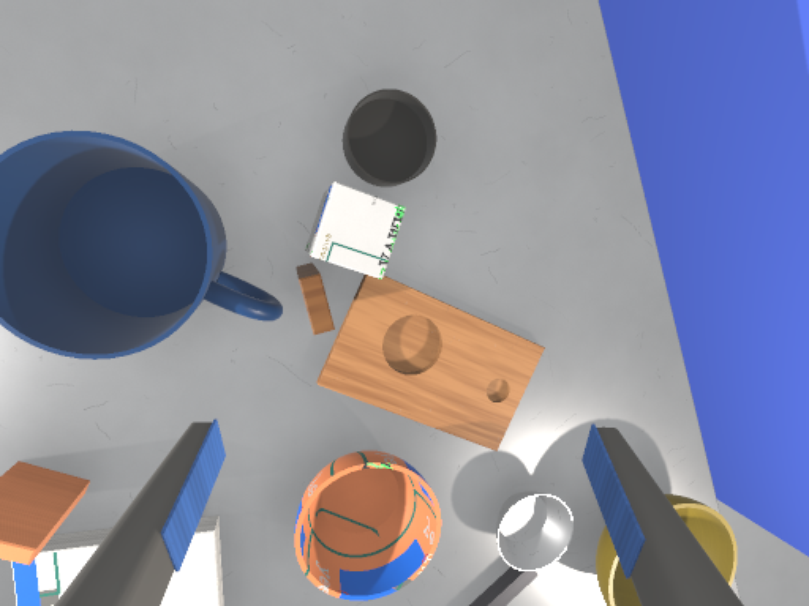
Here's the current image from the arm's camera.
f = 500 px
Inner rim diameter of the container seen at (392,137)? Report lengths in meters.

0.051

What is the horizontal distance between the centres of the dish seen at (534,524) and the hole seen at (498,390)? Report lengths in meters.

0.103

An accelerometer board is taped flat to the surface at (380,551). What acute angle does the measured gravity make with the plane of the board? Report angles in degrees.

27

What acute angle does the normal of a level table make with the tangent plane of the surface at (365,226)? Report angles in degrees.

90

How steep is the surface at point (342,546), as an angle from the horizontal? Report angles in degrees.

57

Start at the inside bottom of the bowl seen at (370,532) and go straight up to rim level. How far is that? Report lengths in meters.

0.042

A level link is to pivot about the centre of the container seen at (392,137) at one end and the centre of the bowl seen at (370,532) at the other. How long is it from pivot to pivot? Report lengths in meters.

0.232

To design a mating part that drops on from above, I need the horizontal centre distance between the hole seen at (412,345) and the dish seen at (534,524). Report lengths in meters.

0.160

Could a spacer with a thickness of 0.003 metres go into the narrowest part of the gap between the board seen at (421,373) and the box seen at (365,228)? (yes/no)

yes

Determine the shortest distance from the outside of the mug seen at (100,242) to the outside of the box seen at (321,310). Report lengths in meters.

0.012

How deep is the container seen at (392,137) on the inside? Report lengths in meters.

0.017

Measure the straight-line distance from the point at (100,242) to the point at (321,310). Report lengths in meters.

0.142

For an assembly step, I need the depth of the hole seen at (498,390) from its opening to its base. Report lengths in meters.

0.004

